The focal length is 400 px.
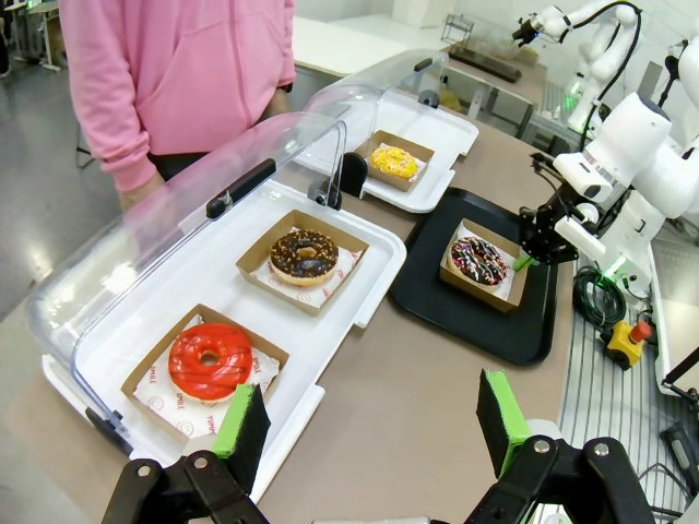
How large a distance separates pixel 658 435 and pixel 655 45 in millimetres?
2548

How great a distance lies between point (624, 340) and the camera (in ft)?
2.261

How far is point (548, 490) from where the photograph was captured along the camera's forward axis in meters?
0.088

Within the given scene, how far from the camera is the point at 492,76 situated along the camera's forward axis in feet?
5.080

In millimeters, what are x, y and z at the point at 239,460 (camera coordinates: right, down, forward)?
(-32, 56, 103)

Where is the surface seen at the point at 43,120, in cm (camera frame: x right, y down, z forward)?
(-236.6, -113.9, 225.0)

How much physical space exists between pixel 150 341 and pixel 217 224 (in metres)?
0.220

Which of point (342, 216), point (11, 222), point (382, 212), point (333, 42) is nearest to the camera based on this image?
point (342, 216)

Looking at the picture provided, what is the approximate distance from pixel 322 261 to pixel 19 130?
3161 mm

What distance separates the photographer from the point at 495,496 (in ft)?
0.246

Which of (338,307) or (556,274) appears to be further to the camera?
(556,274)

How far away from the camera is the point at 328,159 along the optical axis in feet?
1.907

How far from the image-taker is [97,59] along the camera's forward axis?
43.5cm

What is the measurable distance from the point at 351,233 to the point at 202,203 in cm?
31.8

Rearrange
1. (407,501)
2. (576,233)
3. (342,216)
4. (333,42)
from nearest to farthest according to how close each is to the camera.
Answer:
(407,501)
(576,233)
(342,216)
(333,42)

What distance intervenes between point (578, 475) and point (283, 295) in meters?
0.435

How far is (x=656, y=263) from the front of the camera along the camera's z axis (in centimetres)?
89.0

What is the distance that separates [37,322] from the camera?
0.250 meters

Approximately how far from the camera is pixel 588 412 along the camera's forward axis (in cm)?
62.0

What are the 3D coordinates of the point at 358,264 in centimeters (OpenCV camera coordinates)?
(1.4, -0.5, 56.8)

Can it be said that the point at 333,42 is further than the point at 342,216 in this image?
Yes

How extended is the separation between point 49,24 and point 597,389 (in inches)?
188.22

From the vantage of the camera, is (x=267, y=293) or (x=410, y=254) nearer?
(x=267, y=293)
